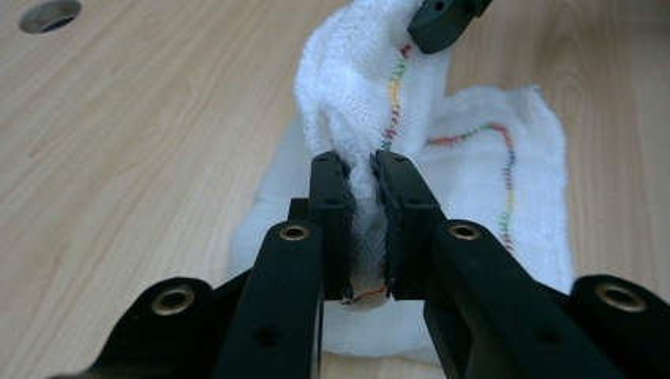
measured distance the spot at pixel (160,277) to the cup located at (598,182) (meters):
Can't see any cup.
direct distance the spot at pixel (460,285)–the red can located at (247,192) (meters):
Not in view.
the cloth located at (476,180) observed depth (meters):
0.181
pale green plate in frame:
No.
